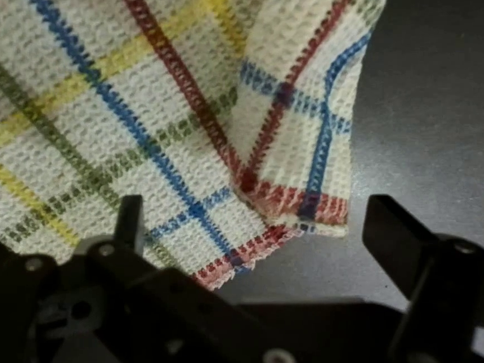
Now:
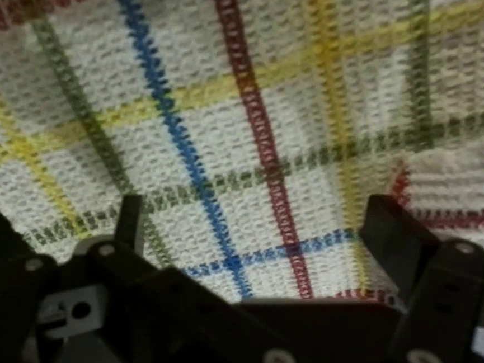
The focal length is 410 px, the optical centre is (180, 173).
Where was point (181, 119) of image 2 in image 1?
[111, 85]
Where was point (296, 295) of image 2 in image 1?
[260, 224]
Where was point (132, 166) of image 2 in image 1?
[80, 142]
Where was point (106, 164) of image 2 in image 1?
[56, 146]
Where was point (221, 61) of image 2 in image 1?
[130, 24]
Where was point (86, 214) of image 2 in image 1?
[51, 200]
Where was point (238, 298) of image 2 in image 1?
[211, 243]
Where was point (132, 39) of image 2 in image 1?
[47, 24]
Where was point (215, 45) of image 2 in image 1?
[121, 12]
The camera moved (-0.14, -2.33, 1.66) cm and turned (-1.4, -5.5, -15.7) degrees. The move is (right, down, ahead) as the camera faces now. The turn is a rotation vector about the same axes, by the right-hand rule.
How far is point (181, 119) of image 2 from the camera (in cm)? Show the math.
Match in image 1: (111, 85)
Lens distortion: small
With the camera's turn undone = (111, 85) rotated by (1.4, 5.5, 15.7) degrees = (178, 65)
Disparity in y = 65 - 119 = -54 px
Pixels from centre = 65 - 173 = -108 px
Depth = (focal length * move down - pixels from centre * move ahead) / disparity = (410 * (-2.33) - (-108) * 1.66) / (-54) = (-955.3 - (-179.28)) / (-54) = -776.02 / (-54) = 14.4 cm
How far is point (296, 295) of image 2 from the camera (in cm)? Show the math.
Match in image 1: (260, 224)
Lens distortion: small
With the camera's turn undone = (260, 224) rotated by (1.4, 5.5, 15.7) degrees = (285, 240)
Disparity in y = 240 - 295 = -55 px
Pixels from centre = 240 - 173 = 67 px
Depth = (focal length * move down - pixels from centre * move ahead) / disparity = (410 * (-2.33) - 67 * 1.66) / (-55) = (-955.3 - 111.22) / (-55) = -1066.52 / (-55) = 19.4 cm
